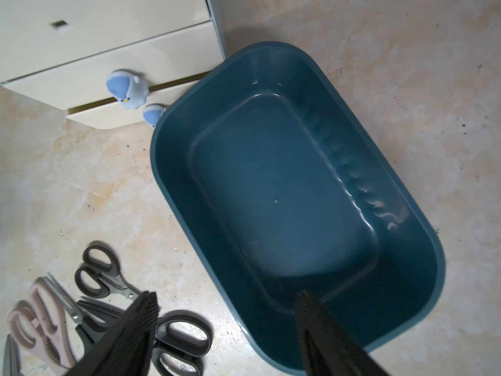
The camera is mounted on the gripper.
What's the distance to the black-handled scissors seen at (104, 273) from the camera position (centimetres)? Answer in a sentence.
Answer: The depth is 26.6 centimetres.
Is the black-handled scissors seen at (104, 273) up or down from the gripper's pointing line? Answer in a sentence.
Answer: It's down in the gripper's frame.
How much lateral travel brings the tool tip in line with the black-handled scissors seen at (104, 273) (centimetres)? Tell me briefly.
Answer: Roughly 14.8 centimetres left.
